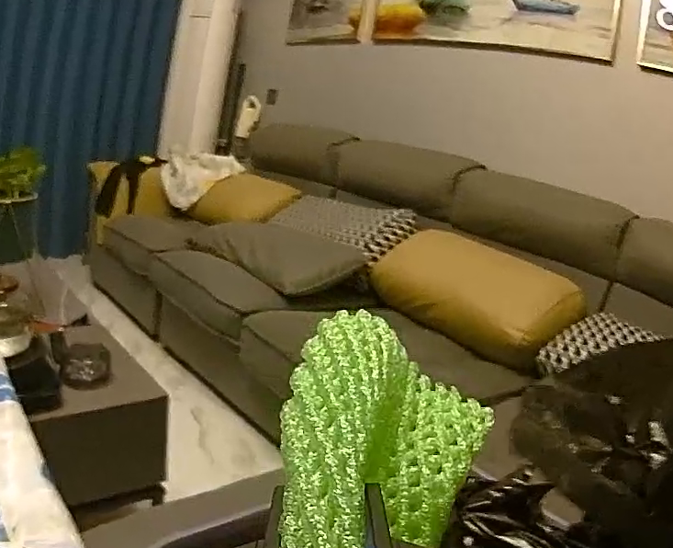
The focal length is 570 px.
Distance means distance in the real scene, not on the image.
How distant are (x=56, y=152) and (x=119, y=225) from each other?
3.431 feet

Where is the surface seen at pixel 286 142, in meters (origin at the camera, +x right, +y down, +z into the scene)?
(-0.239, -0.649, 2.707)

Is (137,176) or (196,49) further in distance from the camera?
(196,49)

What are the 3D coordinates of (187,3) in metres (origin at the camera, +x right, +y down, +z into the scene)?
(-0.848, -1.622, 2.951)

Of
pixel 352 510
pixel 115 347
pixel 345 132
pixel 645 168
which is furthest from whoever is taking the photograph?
pixel 345 132

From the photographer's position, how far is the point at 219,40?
3028mm

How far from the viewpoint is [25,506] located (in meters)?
0.306

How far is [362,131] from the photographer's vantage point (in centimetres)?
259.9

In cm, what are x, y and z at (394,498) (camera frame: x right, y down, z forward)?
(1.4, 5.2, 12.2)

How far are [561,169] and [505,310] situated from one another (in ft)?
2.305

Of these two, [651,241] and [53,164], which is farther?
[53,164]

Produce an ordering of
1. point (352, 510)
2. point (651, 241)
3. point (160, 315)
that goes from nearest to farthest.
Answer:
point (352, 510)
point (651, 241)
point (160, 315)

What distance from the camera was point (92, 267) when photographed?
2584mm

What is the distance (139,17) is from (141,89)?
1.508 feet

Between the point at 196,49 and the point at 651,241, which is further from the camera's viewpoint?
the point at 196,49

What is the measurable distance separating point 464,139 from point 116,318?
162.6cm

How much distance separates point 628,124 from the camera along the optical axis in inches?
65.68

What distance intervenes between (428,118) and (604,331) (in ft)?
4.235

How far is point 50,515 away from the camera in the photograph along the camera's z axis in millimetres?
305

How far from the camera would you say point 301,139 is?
8.701 ft

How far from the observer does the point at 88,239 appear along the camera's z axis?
2.633m

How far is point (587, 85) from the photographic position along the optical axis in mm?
1768

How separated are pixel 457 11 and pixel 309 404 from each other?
7.822 feet
